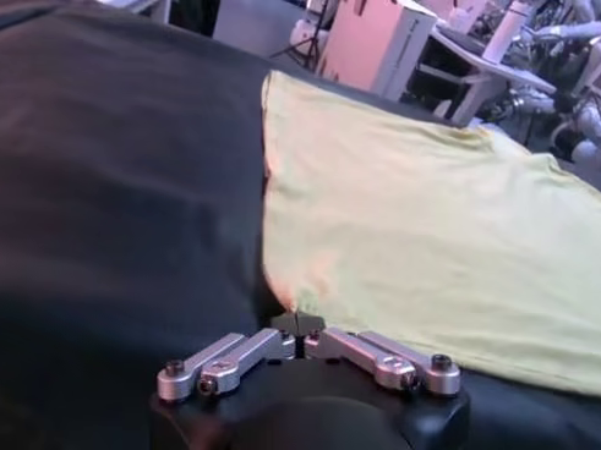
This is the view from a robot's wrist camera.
**Question:** How far is it from the T-shirt located at (438, 231) over to point (298, 259)? Answer in a sentence.
**Answer:** It's about 17.3 centimeters.

**Question:** Between point (430, 387) and point (114, 166), which is further from where the shot was taken? Tell me briefly.
**Answer:** Point (114, 166), by depth.

**Question:** Report the depth value at point (349, 73). Tell me briefly.
**Answer:** Around 152.4 centimeters.

**Question:** Is point (115, 328) nearer the camera than the T-shirt located at (438, 231), or is it the reverse? Answer in a sentence.
**Answer:** It's point (115, 328).

**Question:** Would point (441, 197) be farther from the viewpoint than point (298, 259)? Return a boolean.
**Answer:** true

**Question:** Estimate the true distance between point (441, 197) and point (114, 166). Tell me briefly.
**Answer:** Around 34.7 centimeters.

**Question:** Distance of point (115, 328) relative to point (430, 387)? Tell me briefly.
**Answer:** Around 16.3 centimeters, point to point.

